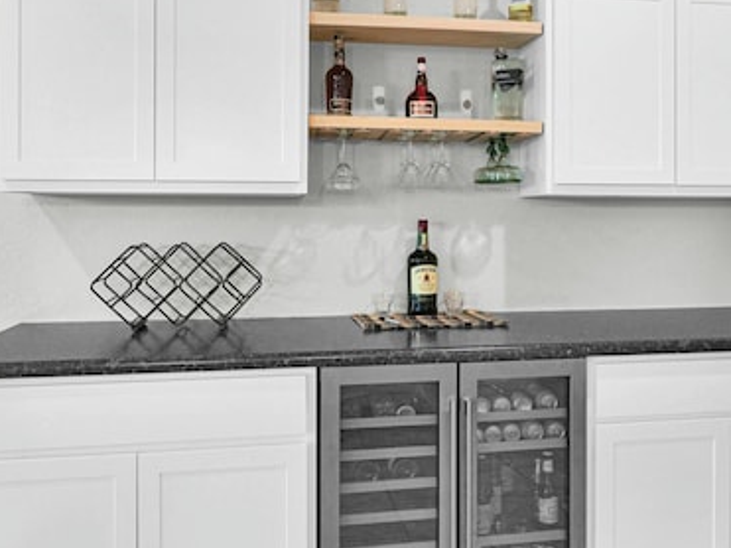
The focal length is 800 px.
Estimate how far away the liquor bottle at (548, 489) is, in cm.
232.0
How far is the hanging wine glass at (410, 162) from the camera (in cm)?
284.8
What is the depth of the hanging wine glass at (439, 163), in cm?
283.6
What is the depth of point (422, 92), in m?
2.682
